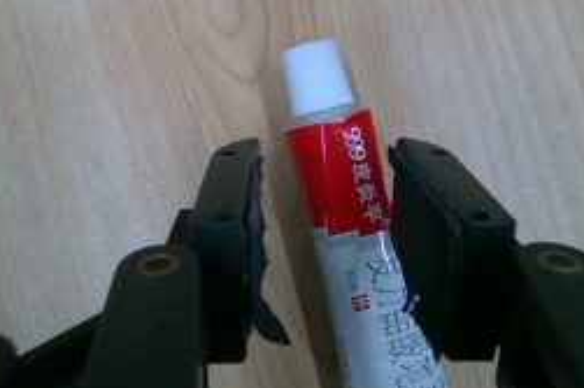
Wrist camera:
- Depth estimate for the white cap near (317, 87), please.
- 11.7cm
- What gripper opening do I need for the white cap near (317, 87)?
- 1.4cm
